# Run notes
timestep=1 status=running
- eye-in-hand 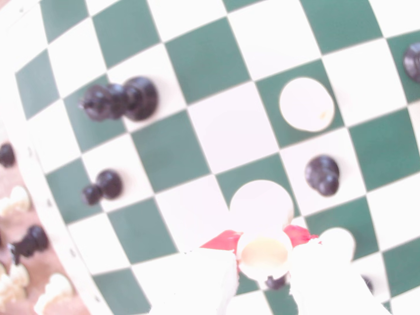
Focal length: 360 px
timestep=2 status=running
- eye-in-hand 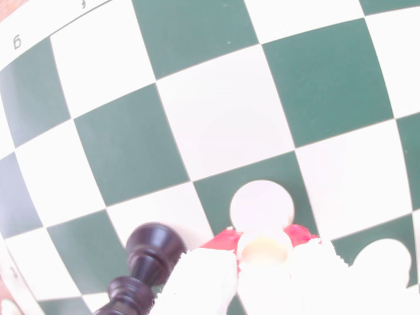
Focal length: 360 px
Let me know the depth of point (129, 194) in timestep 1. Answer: Roughly 20.6 centimeters
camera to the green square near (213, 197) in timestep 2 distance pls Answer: Roughly 12.6 centimeters
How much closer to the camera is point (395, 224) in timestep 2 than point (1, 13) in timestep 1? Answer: 8.4 centimeters
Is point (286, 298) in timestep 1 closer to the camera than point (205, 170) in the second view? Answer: No
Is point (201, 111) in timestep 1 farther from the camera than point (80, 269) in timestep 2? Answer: Yes
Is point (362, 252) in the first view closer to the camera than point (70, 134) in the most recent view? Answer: No
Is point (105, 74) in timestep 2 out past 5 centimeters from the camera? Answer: Yes
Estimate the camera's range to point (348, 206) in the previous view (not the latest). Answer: Roughly 18.2 centimeters
